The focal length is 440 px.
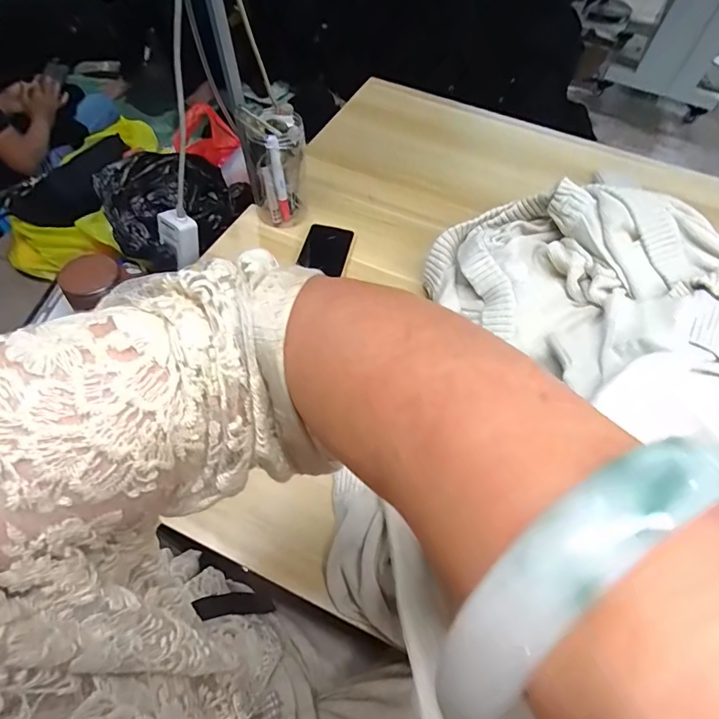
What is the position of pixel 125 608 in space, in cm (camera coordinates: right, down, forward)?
(-10.0, 10.6, 18.9)

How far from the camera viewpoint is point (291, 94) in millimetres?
2413

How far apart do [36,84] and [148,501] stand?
1.75 m

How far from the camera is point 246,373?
17.7 cm

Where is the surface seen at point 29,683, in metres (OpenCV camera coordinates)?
(-0.117, 0.115, 0.158)

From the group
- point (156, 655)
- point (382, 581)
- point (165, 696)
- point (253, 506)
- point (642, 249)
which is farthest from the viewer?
point (642, 249)

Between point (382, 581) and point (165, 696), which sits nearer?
point (165, 696)

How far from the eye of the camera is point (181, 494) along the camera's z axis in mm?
190

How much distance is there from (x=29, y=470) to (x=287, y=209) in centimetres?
66.6

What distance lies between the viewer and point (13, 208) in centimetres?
78.3

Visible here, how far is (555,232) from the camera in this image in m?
0.61

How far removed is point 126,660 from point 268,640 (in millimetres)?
292

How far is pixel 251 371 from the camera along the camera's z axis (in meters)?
0.17

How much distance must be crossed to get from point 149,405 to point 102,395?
15mm

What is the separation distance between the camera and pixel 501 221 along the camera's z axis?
632 millimetres

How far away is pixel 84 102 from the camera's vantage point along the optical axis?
1.47 m

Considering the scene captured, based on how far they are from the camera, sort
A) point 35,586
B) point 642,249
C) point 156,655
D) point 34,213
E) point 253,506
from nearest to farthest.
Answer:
point 35,586 → point 156,655 → point 253,506 → point 642,249 → point 34,213

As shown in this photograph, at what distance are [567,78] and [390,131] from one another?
1745 millimetres

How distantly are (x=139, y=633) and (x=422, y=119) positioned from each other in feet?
3.54

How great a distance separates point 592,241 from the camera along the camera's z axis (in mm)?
554

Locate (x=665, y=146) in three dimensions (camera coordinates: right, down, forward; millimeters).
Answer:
(1569, -1091, 2276)

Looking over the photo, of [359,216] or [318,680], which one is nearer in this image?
[318,680]

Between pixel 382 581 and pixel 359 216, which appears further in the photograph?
pixel 359 216
